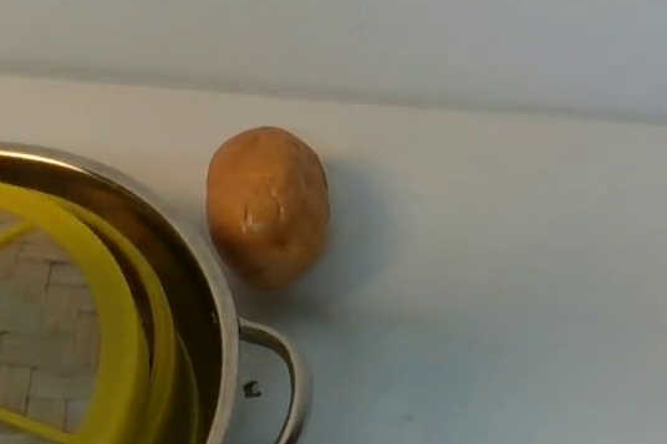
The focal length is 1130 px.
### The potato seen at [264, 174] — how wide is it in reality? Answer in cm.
5.9 cm.

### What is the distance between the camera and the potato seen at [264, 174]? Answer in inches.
21.5 in.

